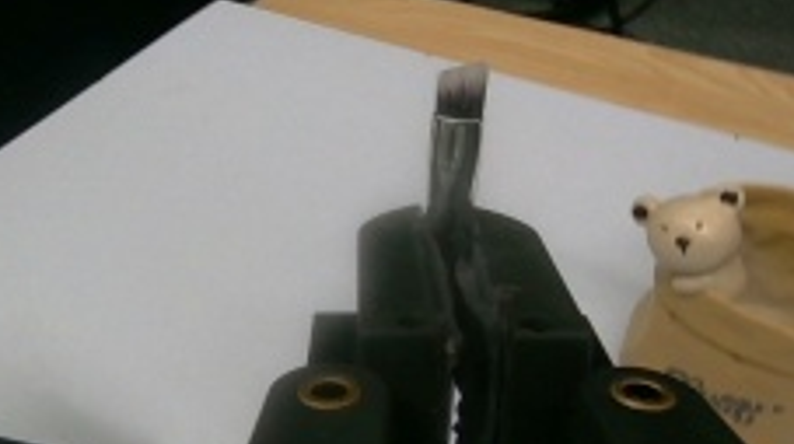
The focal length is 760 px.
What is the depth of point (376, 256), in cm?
9.6
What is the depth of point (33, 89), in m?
1.105
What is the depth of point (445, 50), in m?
0.540
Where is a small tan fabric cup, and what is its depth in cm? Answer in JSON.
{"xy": [778, 347], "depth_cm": 23.4}
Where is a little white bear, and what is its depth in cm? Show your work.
Location: (694, 225)
Edges: (689, 197), (689, 291)
Span in pixels = 291 − 197 = 94 px
True span ≈ 3.1 cm
Distance from the camera = focal length × true span / span in pixels = 760 × 3.1 / 94 = 25.1 cm
